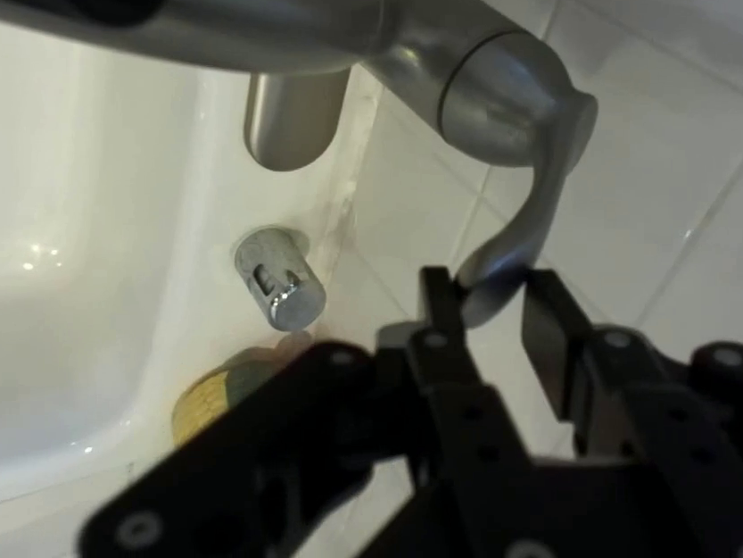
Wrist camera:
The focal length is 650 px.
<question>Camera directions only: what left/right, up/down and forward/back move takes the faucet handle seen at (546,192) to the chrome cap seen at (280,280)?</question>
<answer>11.2 cm left; 4.1 cm down; 23.4 cm forward</answer>
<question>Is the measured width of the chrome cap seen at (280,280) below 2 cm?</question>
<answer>No</answer>
